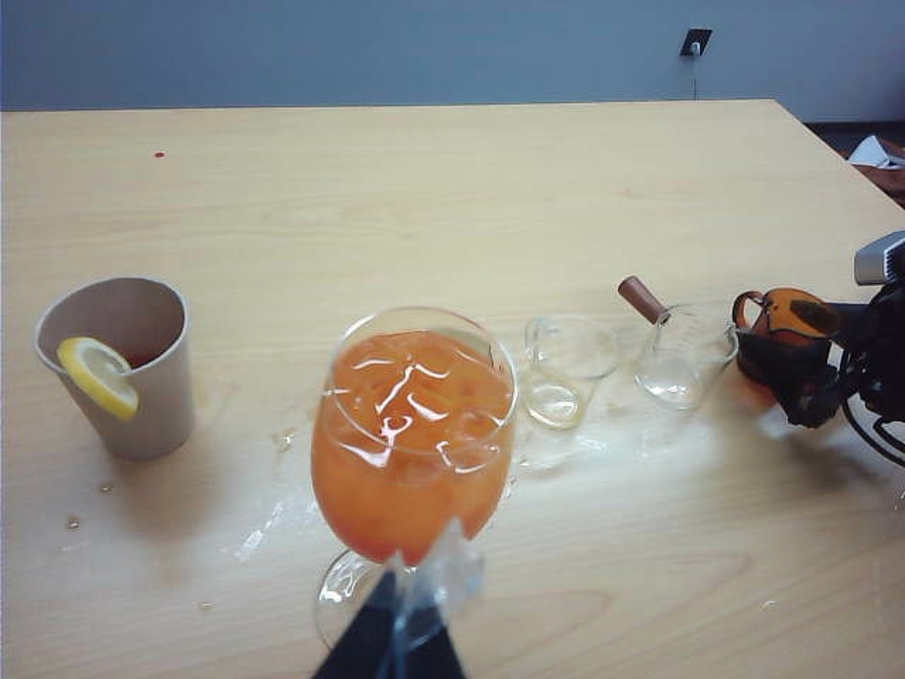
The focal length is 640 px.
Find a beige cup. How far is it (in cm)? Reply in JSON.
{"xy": [136, 314], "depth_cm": 38.3}
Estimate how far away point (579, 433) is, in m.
0.463
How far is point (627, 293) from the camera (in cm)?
51.6
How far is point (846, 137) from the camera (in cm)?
274.9
